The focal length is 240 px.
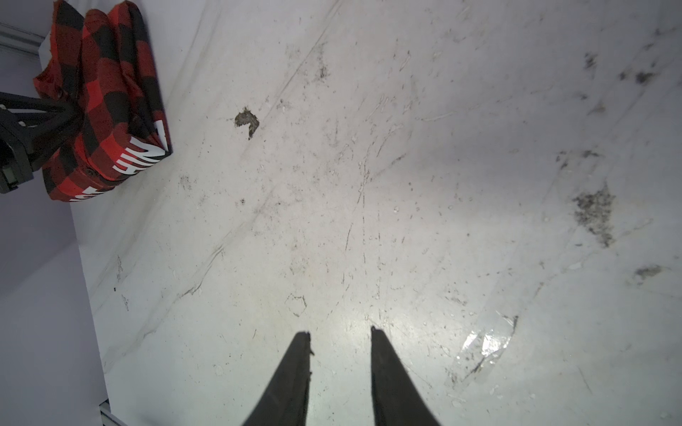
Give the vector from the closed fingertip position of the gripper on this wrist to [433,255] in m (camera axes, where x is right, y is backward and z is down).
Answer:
(0.066, -0.067, -0.021)

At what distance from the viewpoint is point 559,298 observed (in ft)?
0.43

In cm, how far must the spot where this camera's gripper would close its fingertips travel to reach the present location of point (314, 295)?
12.2

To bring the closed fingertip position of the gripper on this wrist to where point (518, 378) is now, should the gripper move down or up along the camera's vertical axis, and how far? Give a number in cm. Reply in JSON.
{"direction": "down", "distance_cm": 4.8}

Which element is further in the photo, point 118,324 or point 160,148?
point 118,324

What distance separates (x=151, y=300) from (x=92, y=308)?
254 millimetres

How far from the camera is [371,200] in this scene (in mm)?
178

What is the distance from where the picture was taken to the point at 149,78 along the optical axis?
28.4cm

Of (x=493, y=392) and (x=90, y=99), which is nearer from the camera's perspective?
(x=493, y=392)

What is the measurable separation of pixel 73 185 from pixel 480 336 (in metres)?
0.50

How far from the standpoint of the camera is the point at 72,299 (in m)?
0.49

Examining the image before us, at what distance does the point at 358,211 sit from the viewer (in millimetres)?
184

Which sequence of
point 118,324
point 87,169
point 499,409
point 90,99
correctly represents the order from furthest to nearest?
point 118,324, point 87,169, point 90,99, point 499,409

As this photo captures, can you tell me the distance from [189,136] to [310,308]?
0.22m

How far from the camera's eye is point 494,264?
0.477 feet

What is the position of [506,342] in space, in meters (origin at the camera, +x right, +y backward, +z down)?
(0.104, -0.147, 0.077)

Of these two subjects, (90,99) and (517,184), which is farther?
(90,99)

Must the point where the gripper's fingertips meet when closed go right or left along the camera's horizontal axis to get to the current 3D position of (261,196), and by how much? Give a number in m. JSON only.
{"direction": "left", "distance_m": 0.071}

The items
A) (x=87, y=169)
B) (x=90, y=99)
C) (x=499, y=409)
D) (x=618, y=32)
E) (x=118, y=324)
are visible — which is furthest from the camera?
(x=118, y=324)

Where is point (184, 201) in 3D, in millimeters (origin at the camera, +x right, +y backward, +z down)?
(-185, -289, -7)

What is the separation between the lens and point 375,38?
16.4 cm

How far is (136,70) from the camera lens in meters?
0.28

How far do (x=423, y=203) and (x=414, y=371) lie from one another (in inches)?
4.59

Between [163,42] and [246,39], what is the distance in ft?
0.44

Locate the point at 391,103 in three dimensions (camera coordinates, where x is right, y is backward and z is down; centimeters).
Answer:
(3.7, -16.4, -6.7)

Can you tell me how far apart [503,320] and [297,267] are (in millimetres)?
156

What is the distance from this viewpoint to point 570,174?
12.5 centimetres
